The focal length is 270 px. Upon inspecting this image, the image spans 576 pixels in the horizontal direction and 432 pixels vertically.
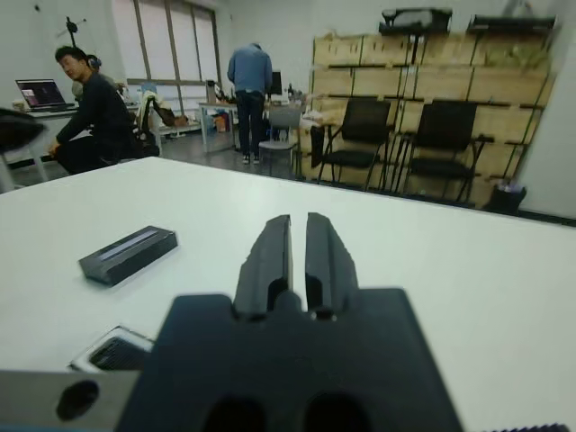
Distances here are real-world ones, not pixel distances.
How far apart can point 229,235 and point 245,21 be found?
17.423 feet

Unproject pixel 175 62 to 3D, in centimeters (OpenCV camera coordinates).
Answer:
(-212.6, -293.8, 462.9)

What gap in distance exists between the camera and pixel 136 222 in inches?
19.30

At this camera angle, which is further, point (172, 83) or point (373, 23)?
point (172, 83)

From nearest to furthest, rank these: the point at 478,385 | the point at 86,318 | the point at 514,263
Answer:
the point at 478,385 < the point at 86,318 < the point at 514,263

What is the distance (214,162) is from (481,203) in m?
3.017

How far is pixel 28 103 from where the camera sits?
2.195 m

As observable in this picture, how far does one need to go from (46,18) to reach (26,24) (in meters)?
0.231

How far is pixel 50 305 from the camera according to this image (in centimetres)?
30.2

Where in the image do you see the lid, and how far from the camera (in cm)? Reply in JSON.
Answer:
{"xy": [129, 254], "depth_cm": 35.4}

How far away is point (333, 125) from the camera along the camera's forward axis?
271.1 centimetres

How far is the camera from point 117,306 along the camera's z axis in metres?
0.306

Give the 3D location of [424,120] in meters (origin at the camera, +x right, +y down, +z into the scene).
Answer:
(1.102, -0.961, 2.309)

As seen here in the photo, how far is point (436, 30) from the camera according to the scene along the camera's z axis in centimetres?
237.1

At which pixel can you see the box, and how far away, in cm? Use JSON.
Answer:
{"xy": [112, 351], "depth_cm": 22.7}

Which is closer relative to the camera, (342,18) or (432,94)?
(432,94)

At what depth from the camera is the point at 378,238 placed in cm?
45.7

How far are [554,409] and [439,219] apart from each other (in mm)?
370

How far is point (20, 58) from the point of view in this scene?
2707 millimetres

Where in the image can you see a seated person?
(90, 112)
